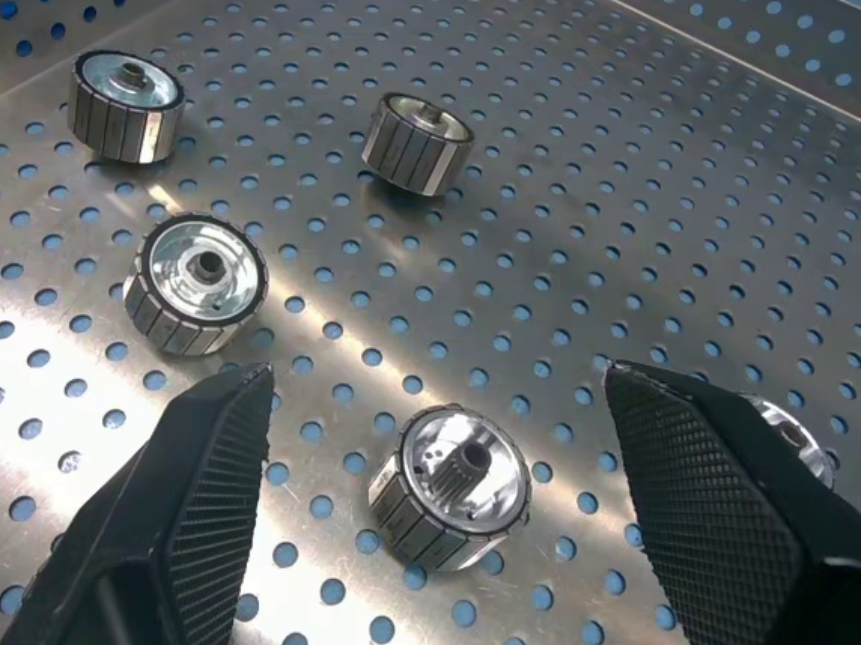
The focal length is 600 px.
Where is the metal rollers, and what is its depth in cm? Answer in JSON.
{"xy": [450, 492], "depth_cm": 14.5}
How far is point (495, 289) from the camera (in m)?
0.22
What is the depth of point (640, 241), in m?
0.24
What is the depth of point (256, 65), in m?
0.26
